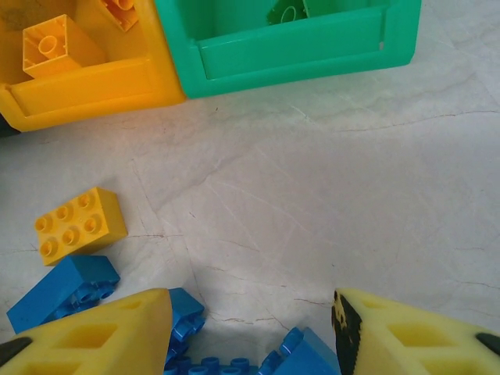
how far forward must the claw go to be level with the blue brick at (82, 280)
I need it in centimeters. approx. 5.5 cm
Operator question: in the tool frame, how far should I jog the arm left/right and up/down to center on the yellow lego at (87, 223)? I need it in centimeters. 9.6 cm to the left and 2.6 cm down
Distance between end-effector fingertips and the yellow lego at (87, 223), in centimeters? approx. 13.1 cm
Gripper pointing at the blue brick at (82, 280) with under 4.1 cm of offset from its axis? no
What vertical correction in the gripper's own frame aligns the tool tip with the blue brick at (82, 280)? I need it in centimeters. 4.3 cm down
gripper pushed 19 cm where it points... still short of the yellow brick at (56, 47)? no
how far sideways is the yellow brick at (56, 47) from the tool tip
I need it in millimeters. 119 mm to the left
